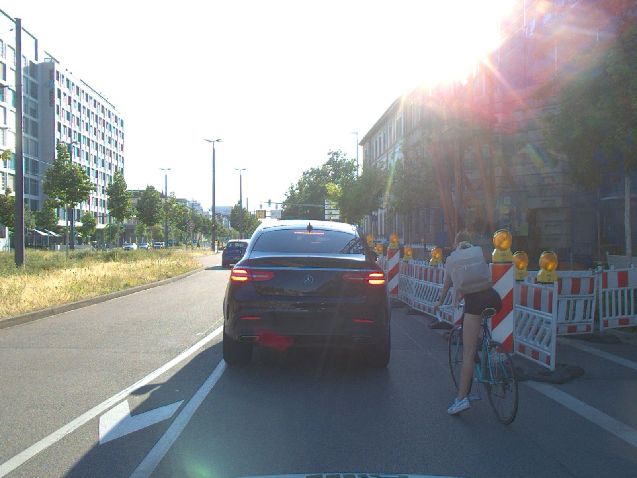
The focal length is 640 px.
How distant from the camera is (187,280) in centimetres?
2326

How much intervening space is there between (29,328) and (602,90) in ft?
37.3

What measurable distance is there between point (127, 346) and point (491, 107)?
10.4 meters

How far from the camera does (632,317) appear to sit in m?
10.5

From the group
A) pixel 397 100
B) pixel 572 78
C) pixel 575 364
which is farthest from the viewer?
pixel 397 100

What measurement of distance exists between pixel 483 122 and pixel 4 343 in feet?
35.2

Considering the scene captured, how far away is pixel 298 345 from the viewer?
7.31 meters

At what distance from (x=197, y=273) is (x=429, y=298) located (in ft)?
53.6

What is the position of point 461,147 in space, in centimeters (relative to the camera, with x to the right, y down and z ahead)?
(357, -219, 1606)

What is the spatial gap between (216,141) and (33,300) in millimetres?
61740

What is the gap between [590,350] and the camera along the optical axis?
9.31 m

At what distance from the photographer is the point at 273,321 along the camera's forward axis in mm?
6921

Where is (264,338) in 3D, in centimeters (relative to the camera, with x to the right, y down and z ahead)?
(-58, 102, 693)

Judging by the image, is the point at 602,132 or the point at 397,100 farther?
the point at 397,100

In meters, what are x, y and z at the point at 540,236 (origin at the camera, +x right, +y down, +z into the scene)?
(5.58, -0.06, 16.17)

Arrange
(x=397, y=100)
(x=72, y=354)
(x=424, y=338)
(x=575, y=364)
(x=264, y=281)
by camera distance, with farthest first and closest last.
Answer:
(x=397, y=100) > (x=424, y=338) > (x=72, y=354) > (x=575, y=364) > (x=264, y=281)

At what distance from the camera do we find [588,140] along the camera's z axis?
41.0 ft

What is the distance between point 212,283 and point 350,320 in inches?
603

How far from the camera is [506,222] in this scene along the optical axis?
1508 centimetres

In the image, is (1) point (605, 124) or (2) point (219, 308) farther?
(2) point (219, 308)

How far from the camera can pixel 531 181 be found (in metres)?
16.5

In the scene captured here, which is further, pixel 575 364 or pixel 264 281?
pixel 575 364

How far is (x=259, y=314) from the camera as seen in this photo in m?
6.99
